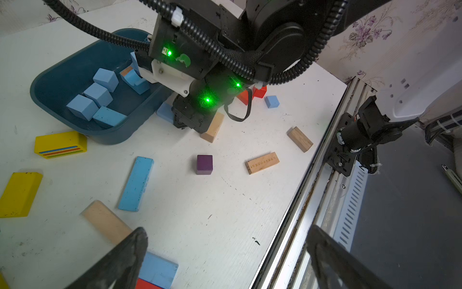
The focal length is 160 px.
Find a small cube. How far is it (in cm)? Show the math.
Location: (105, 77)
Opposite edges: (102, 85), (112, 71)
Span in the image = √((112 − 102)² + (85 − 71)²) = 17 px
Real span ≈ 3.5 cm
Depth = focal length × real span ÷ span in the image = 160 × 3.5 ÷ 17 = 32.9 cm
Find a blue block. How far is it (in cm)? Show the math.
Location: (137, 183)
Opposite edges: (127, 181), (145, 187)
Span in the image = √((145 − 127)² + (187 − 181)²) = 19 px
Real span ≈ 3.1 cm
Depth = focal length × real span ÷ span in the image = 160 × 3.1 ÷ 19 = 26.1 cm
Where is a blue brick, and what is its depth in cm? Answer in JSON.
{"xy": [157, 271], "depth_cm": 23.9}
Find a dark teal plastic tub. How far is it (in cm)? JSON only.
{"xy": [63, 81], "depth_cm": 29.8}
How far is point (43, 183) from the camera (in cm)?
26.3
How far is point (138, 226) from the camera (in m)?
0.269
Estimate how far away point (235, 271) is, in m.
0.273
